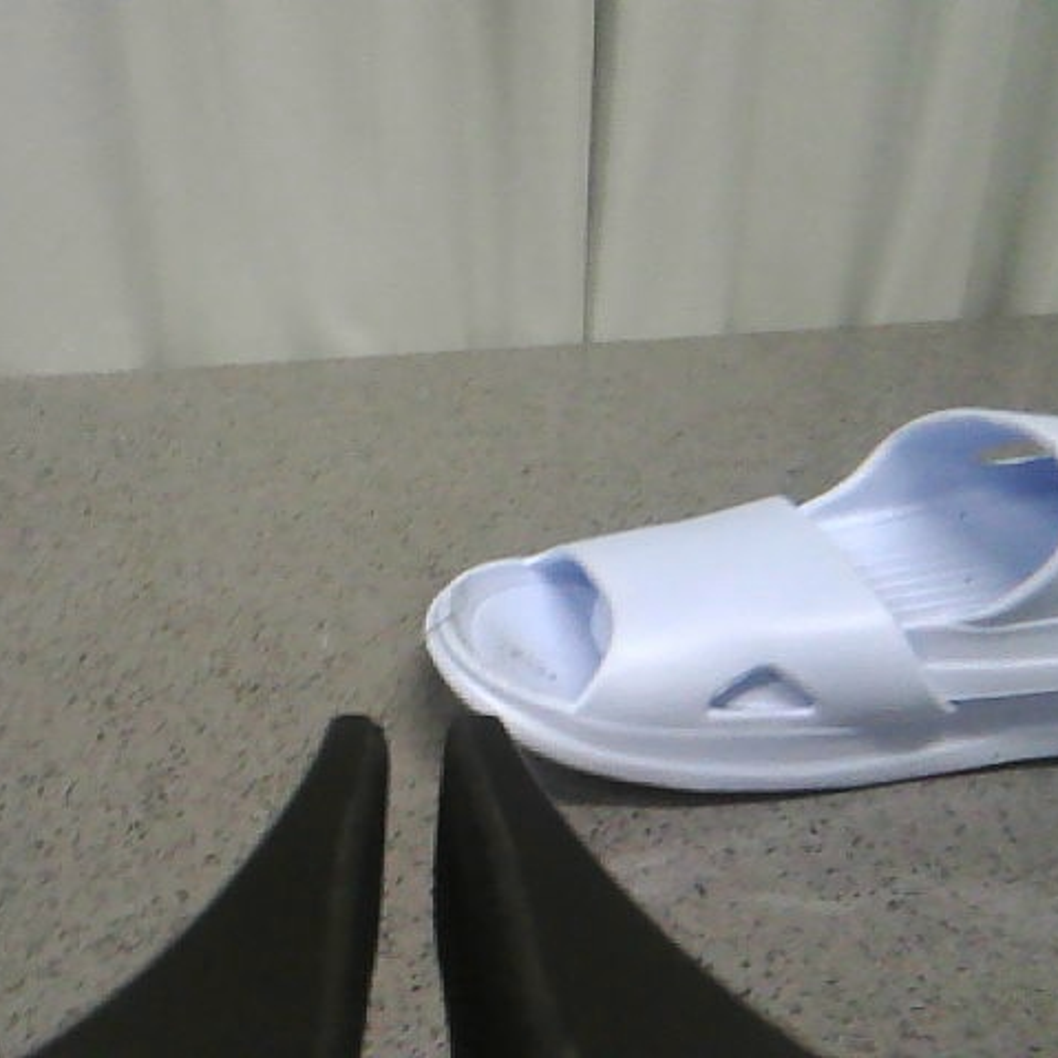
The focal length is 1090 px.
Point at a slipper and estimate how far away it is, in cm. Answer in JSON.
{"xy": [917, 621], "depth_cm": 30.5}
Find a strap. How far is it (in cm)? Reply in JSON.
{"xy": [736, 593], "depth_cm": 31.3}
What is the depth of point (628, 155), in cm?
59.9
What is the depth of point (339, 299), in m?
0.60
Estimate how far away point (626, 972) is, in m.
0.07
